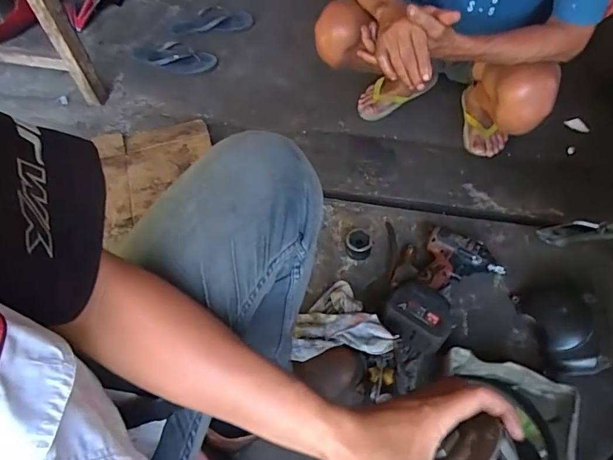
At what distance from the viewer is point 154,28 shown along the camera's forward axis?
162.9 cm

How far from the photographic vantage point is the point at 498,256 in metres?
0.900

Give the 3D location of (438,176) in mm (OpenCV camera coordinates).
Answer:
(323, -131, 1071)

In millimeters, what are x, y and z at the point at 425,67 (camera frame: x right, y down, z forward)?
(188, -256, 689)

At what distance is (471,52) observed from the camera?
29.67 inches

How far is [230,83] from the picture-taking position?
1.431m

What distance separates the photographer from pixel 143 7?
5.730 ft

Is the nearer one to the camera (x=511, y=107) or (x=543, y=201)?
(x=511, y=107)

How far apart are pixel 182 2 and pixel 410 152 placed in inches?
49.97

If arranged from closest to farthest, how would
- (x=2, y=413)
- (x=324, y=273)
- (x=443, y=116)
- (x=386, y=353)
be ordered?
(x=2, y=413)
(x=386, y=353)
(x=324, y=273)
(x=443, y=116)

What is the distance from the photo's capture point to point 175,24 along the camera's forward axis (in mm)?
1616

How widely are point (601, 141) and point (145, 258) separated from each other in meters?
1.255

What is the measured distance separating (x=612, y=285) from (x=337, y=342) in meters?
0.551

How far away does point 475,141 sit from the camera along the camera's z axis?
1.127 m

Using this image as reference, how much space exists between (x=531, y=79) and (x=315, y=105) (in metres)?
0.637

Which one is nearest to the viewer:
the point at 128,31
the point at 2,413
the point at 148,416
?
the point at 2,413

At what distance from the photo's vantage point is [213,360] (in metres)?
0.357

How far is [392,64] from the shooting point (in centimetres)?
70.7

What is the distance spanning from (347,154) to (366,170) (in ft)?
0.240

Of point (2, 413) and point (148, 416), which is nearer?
point (2, 413)

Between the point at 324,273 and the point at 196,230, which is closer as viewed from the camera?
the point at 196,230

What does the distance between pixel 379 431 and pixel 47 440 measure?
0.747 ft

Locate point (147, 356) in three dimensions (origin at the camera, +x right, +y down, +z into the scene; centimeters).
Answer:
(-13.0, 10.4, 35.9)
